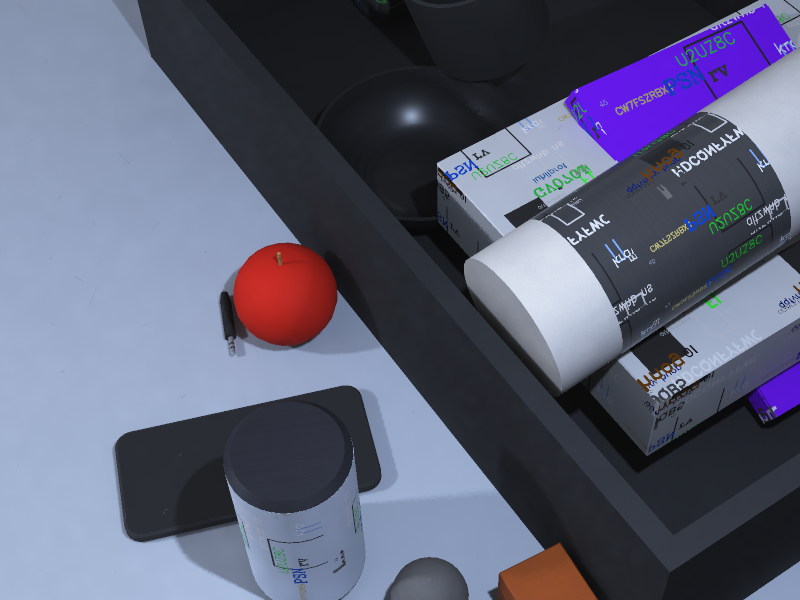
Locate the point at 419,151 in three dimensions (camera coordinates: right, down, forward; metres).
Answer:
(0.014, -0.107, 0.939)

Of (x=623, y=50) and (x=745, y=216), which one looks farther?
(x=623, y=50)

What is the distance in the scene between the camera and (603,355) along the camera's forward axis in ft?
2.223

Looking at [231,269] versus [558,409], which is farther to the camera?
[231,269]

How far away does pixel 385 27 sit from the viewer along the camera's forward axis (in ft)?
3.373

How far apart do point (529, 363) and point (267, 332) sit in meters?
0.188

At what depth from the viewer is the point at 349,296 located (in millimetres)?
855

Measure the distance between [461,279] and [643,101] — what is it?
16.7cm

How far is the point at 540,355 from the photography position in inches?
26.65

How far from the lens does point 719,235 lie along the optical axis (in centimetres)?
67.8

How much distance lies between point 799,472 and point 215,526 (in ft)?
1.098

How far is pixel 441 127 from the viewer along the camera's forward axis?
3.101 feet

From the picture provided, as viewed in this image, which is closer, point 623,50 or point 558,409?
point 558,409

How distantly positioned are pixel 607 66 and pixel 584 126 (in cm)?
19.7

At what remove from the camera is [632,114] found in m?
0.810

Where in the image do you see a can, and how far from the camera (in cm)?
(297, 500), 63.8 cm

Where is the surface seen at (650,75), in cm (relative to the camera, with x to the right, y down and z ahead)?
(15.9, -14.2, 82.2)

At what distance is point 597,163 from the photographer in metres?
0.798
